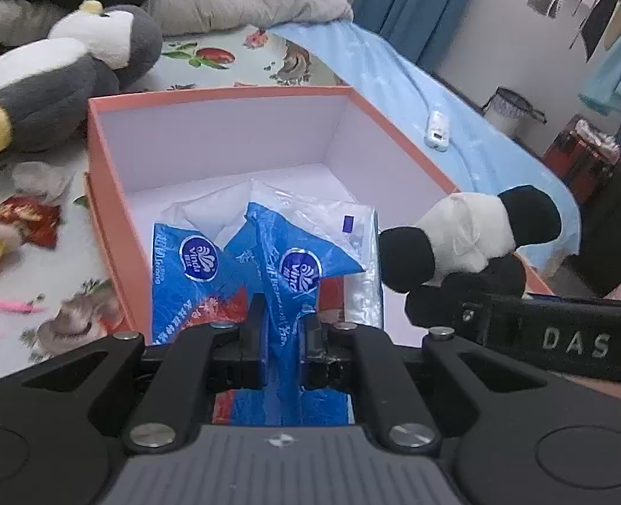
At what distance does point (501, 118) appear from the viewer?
2.06m

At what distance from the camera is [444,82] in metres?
2.42

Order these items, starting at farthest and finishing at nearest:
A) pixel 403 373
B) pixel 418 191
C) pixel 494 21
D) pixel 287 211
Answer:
pixel 494 21 > pixel 418 191 > pixel 287 211 > pixel 403 373

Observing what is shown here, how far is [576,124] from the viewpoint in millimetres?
1650

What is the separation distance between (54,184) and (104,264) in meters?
0.10

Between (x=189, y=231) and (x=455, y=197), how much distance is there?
5.14 inches

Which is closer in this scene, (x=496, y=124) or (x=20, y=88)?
(x=20, y=88)

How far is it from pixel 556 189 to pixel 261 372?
0.90 metres

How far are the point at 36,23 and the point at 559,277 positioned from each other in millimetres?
1920

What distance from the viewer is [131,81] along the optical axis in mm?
502

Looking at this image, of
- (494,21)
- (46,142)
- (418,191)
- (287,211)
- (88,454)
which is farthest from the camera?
(494,21)

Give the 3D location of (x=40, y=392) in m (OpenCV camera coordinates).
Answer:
(-0.047, 0.027, 0.065)

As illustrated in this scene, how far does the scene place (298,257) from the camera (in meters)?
0.15

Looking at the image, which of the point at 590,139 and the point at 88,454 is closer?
the point at 88,454

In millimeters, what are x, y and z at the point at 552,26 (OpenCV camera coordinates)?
(1294, -1129, 1823)

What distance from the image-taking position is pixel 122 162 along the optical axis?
1.311 ft

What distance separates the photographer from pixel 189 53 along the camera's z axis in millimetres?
680

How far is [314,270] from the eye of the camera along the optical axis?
0.477ft

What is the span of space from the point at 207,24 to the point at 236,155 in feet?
1.31

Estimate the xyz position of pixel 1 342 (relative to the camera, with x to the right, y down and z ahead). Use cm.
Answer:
(-24.9, 8.2, 29.0)

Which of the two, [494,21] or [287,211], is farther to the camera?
[494,21]

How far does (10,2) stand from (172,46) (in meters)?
0.30

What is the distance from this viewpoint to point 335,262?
149 mm
